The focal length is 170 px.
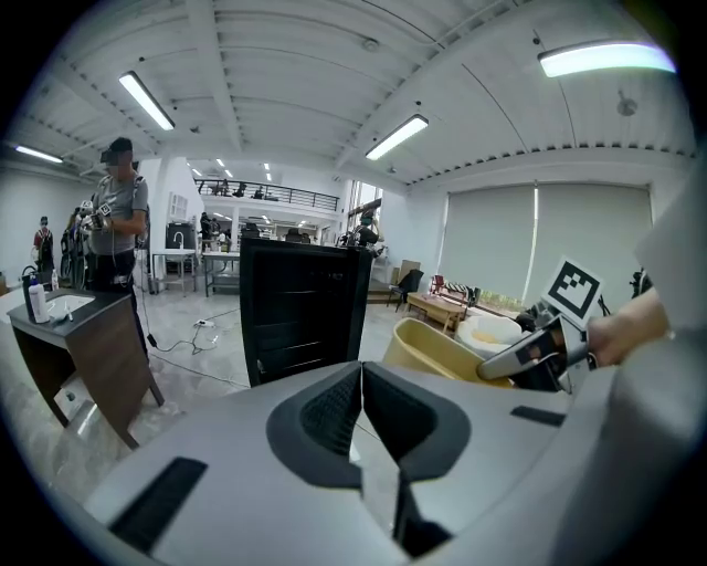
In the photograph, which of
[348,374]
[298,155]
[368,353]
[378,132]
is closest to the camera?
[348,374]

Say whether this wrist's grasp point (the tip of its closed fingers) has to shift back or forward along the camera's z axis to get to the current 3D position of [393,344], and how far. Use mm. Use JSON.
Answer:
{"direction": "forward", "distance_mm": 53}

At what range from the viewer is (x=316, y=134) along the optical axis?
2141 millimetres

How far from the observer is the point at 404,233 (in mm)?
3941

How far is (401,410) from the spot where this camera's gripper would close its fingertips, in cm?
4.4

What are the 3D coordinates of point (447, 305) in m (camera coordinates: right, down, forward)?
(1.454, 0.358, 2.436)

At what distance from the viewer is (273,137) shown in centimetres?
216.3

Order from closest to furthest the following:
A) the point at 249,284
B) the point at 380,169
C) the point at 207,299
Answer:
1. the point at 249,284
2. the point at 207,299
3. the point at 380,169

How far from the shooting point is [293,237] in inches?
133.65

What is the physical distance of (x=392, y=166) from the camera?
2540 mm

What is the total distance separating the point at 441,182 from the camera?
2909 mm

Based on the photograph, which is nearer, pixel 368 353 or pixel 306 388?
pixel 306 388

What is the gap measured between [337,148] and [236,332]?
333.1 cm

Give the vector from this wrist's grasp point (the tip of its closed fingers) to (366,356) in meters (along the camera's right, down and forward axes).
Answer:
(0.100, 0.716, 1.552)

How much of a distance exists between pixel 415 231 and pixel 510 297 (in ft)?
7.816

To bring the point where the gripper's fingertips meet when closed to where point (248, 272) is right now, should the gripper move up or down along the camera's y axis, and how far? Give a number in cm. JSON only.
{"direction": "up", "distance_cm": 8.1}

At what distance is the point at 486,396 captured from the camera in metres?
0.055

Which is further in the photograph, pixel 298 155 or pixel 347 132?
pixel 298 155

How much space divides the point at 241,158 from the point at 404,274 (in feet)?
13.130

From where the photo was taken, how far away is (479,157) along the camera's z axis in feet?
6.467

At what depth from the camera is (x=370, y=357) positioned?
164.8 cm

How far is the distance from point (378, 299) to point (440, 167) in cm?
293.8

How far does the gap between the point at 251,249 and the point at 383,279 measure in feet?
12.941

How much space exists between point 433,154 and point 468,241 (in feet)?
5.602

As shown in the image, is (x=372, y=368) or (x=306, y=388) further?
(x=372, y=368)

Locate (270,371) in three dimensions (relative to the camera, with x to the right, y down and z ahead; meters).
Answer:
(-0.328, 0.341, 0.555)

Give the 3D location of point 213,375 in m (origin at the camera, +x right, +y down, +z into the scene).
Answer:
(-1.133, 0.738, 0.993)
